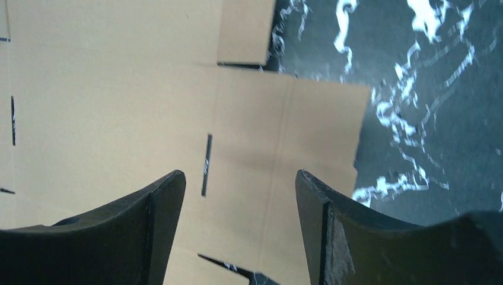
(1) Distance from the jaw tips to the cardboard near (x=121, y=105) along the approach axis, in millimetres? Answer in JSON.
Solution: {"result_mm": 114}
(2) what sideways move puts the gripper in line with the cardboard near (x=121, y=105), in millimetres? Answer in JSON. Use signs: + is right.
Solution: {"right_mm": -122}
